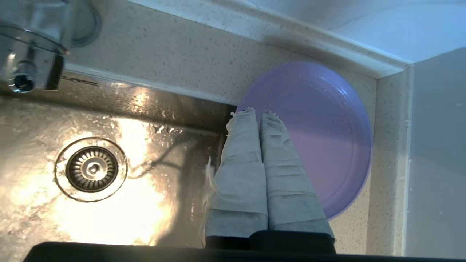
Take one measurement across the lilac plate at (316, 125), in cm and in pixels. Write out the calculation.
True size ≈ 18.9 cm
Edges: (270, 70), (364, 182)
Size in the image = sqrt((364 - 270)^2 + (182 - 70)^2) = 146 px
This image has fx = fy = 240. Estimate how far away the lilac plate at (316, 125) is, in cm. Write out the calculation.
Distance from the camera = focal length * true size / size in the image = 240 * 18.9 / 146 = 31.1 cm
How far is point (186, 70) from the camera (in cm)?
28.0
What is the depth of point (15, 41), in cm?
17.5
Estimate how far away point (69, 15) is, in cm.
19.4
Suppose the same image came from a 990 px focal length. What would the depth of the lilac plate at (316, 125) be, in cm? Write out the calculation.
Distance from the camera = focal length * true size / size in the image = 990 * 18.9 / 146 = 128.2 cm
